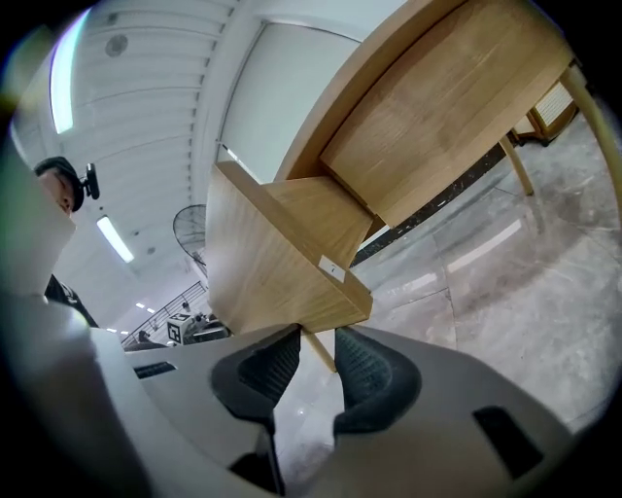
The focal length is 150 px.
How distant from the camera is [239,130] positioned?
5.108 ft

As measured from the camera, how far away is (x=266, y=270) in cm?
10.2

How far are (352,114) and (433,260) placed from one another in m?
0.675

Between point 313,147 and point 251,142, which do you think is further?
point 251,142

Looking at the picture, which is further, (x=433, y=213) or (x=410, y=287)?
(x=433, y=213)

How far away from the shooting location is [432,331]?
32.6 centimetres

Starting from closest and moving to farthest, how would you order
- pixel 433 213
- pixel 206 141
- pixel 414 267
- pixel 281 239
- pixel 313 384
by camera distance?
pixel 281 239 → pixel 313 384 → pixel 414 267 → pixel 433 213 → pixel 206 141

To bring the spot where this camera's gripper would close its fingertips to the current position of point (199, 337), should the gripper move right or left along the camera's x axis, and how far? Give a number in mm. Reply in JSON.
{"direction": "left", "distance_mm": 280}

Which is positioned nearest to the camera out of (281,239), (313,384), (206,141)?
(281,239)

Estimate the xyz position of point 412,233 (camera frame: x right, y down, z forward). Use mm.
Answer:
(679, -99, 883)

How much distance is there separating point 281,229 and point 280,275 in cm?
3.4

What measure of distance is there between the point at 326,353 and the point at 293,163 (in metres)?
0.599

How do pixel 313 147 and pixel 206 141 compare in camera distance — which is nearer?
pixel 313 147

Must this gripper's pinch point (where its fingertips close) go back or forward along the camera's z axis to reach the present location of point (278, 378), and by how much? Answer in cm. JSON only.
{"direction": "back", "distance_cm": 3.1}

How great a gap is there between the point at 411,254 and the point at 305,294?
846 mm

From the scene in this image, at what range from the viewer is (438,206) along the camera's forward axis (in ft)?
2.399

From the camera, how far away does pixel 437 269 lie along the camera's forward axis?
0.483 m

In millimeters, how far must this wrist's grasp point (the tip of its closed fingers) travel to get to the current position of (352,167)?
166

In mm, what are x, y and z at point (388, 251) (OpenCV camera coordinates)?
(569, 22, 1032)

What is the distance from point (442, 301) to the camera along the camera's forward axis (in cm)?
37.1

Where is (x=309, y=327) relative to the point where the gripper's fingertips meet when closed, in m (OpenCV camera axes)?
(0.005, 0.008, 0.000)

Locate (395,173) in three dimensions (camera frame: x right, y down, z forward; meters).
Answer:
(0.088, -0.080, 0.135)

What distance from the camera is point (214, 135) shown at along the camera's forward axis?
1716 mm

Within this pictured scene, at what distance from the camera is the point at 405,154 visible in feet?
0.394

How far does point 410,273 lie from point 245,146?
2262 mm

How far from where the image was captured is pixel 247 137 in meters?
1.554

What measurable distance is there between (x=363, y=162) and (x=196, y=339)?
0.504m
